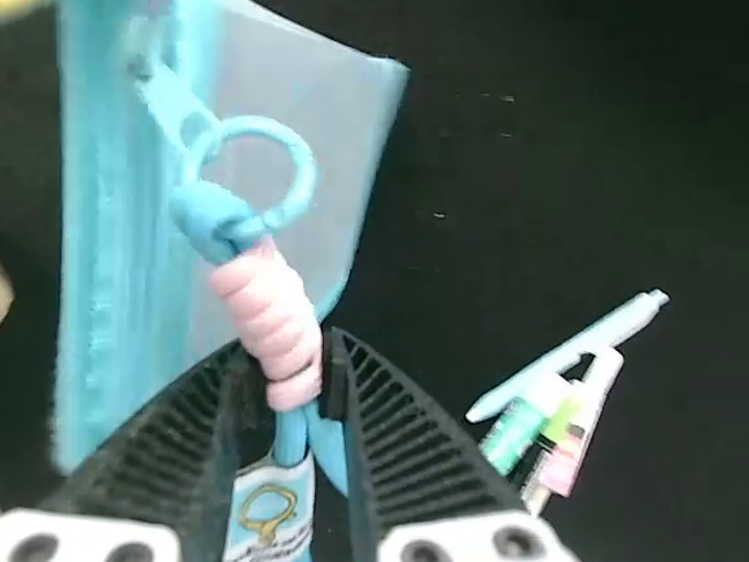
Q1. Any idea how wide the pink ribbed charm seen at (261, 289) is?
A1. ~16 millimeters.

